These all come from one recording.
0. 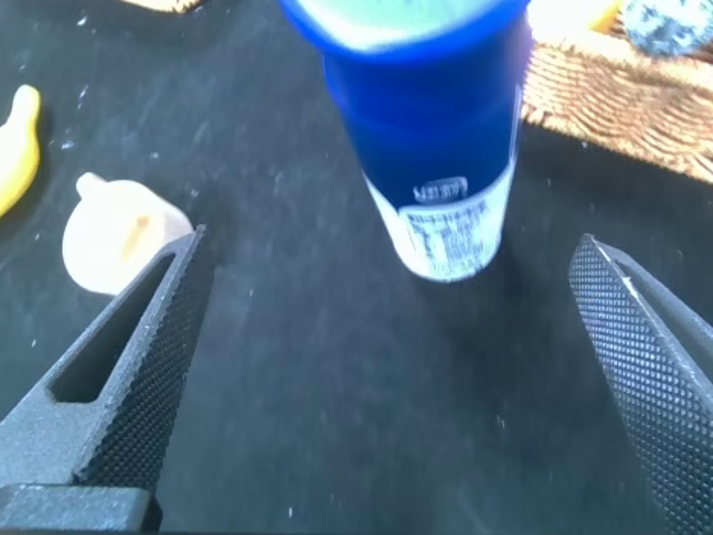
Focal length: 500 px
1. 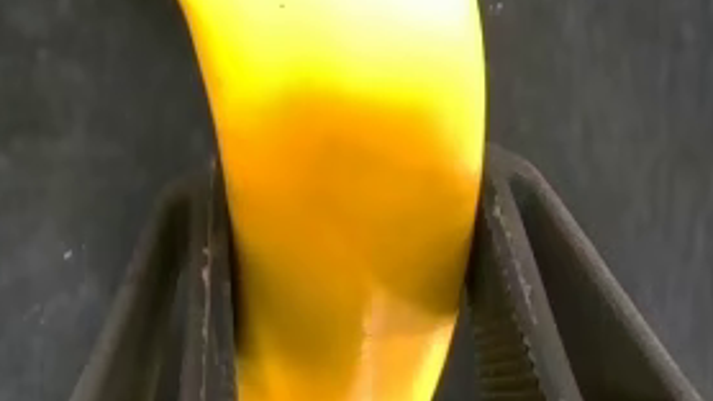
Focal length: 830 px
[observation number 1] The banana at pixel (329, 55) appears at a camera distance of 95 mm.
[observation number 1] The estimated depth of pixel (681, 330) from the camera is 301 mm.
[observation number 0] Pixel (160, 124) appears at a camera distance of 297 mm.
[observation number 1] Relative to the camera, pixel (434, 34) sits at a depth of 98 mm.
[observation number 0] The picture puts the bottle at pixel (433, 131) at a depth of 104 mm.
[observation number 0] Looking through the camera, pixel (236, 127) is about 285 mm away.
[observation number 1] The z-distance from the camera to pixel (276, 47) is 94 mm.
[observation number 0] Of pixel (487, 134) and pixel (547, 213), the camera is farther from pixel (547, 213).
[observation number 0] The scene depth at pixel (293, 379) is 243 mm.
